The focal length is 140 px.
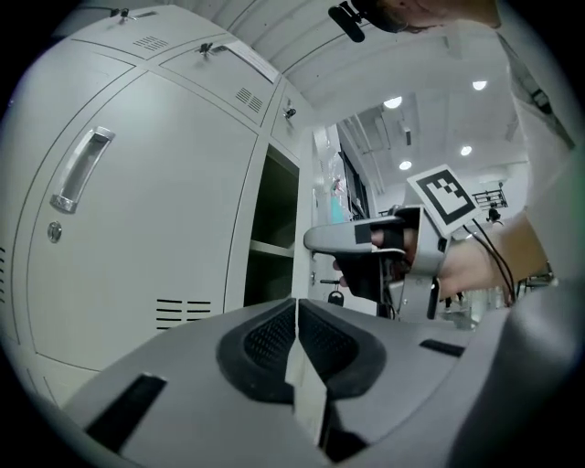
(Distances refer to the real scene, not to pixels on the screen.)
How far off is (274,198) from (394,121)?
515.6cm

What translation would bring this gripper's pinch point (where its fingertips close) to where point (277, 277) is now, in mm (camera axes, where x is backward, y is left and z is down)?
(-426, 71, 128)

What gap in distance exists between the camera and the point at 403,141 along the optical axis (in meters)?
3.424

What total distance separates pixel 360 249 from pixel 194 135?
0.885ft

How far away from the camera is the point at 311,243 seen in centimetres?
15.1

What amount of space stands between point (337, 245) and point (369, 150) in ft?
17.268

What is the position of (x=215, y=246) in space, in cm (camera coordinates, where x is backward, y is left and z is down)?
(-17.1, 10.5, 1.9)

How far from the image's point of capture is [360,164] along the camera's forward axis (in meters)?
4.144

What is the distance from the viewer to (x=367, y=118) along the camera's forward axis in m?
3.101

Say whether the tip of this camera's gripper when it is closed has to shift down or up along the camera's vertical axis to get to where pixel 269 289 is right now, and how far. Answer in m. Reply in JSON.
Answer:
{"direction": "down", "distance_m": 0.187}

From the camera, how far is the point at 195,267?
14.6cm

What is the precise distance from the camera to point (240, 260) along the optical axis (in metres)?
0.197

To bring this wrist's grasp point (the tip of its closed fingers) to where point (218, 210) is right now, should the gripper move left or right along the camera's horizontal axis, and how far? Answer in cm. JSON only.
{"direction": "left", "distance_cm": 11.4}

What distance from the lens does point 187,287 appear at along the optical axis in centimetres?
13.5

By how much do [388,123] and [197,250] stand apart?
213.36 inches

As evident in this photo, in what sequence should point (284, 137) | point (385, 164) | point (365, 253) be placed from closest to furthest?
point (365, 253) < point (284, 137) < point (385, 164)

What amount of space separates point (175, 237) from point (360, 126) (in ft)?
15.564

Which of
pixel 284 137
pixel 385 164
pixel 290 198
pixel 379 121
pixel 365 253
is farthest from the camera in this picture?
pixel 385 164

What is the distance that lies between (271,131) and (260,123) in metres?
0.036

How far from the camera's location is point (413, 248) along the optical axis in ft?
0.338

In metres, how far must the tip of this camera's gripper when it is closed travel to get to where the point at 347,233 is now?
0.071

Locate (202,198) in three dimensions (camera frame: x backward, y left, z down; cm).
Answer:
(-16.4, 12.3, -4.6)

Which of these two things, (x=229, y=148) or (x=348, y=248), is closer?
(x=348, y=248)

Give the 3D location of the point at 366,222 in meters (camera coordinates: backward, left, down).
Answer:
(-0.120, -0.069, -0.009)

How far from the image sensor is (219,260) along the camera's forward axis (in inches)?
6.77

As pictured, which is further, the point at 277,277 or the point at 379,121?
the point at 379,121

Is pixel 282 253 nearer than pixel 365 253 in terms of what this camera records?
No
